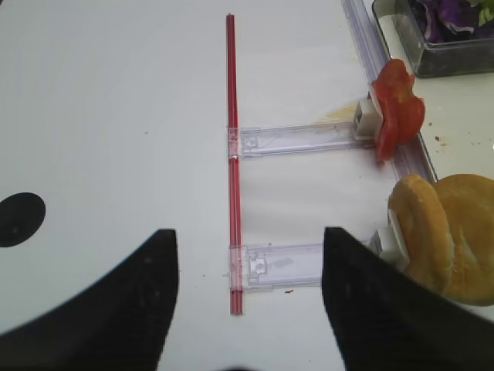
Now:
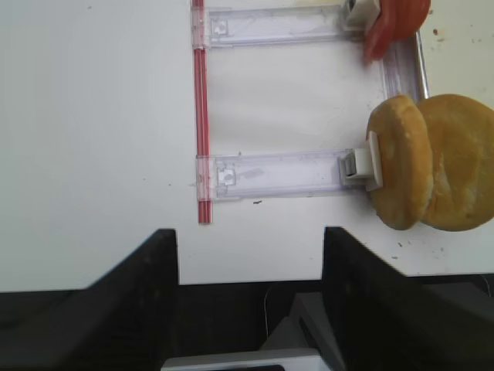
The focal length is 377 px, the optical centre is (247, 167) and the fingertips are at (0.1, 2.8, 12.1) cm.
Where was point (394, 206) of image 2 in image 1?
[423, 274]
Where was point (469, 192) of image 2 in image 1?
[493, 257]
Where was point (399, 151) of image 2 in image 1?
[416, 218]
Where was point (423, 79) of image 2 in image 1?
[431, 171]
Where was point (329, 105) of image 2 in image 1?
[350, 200]
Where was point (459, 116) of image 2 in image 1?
[467, 190]
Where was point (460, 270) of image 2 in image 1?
out of view
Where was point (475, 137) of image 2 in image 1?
[486, 205]
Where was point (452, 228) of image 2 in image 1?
[488, 300]
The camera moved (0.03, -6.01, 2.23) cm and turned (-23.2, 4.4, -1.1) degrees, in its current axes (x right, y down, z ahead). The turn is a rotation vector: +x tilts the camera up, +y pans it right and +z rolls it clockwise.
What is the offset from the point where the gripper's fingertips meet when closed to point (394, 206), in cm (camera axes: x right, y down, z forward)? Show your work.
Same point in image 1: (423, 274)
Lens distortion: small
Without the rotation = (423, 274) rotated by (23.2, -4.4, 1.1) degrees = (383, 120)
Shift in y = 120 - 206 = -86 px
Pixels from centre = 120 - 167 = -47 px
Depth = (focal length * move down - pixels from centre * move ahead) / shift = (377 * (-6.01) - (-47) * 2.23) / (-86) = (-2265.77 - (-104.81)) / (-86) = -2160.96 / (-86) = 25.1 cm
Right of the camera = (x - centre x) * depth / focal length = (394 - 247) * 25.1 / 377 = 9.8 cm
Down from the camera = (y - centre y) * depth / focal length = (206 - 167) * 25.1 / 377 = 2.6 cm
Offset = (right, down, depth) - fingertips = (9.8, 2.6, 25.1) - (0.1, 2.8, 12.1) = (9.7, -0.2, 13.0) cm
If I closed now, would that point be between the fingertips? no
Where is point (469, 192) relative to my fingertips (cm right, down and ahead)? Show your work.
Same point in image 1: (493, 257)
Lens distortion: small
Without the rotation = (493, 257) rotated by (23.2, -4.4, 1.1) degrees = (450, 106)
Shift in y = 106 - 192 = -86 px
Pixels from centre = 106 - 167 = -61 px
Depth = (focal length * move down - pixels from centre * move ahead) / shift = (377 * (-6.01) - (-61) * 2.23) / (-86) = (-2265.77 - (-136.03)) / (-86) = -2129.74 / (-86) = 24.8 cm
Right of the camera: about 14.4 cm
Down from the camera: about 1.6 cm
Offset = (right, down, depth) - fingertips = (14.4, 1.6, 24.8) - (0.1, 2.8, 12.1) = (14.3, -1.2, 12.7) cm
If I closed now, would that point be between the fingertips? no
